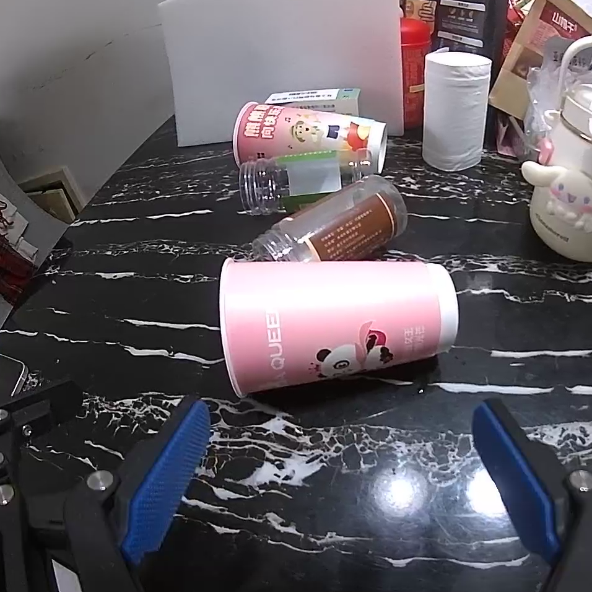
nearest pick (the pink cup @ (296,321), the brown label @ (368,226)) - the pink cup
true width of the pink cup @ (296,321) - 0.066 m
